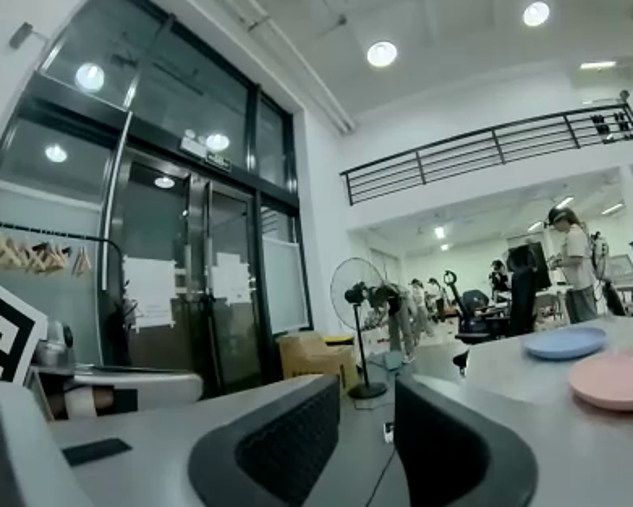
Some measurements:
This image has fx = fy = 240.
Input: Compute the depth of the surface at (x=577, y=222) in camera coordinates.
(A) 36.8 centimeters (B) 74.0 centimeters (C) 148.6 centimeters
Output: C
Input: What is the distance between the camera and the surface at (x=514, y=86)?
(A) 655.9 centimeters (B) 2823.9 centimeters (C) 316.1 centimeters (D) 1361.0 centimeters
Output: C
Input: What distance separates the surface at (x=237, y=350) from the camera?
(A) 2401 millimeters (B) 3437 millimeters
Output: A
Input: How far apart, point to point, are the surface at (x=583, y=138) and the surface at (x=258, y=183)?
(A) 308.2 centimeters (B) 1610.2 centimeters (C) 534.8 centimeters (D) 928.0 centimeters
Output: C
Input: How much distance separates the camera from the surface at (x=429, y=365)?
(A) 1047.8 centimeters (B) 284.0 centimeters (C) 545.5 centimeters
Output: B
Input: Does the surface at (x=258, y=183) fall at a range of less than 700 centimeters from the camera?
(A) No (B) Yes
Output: B
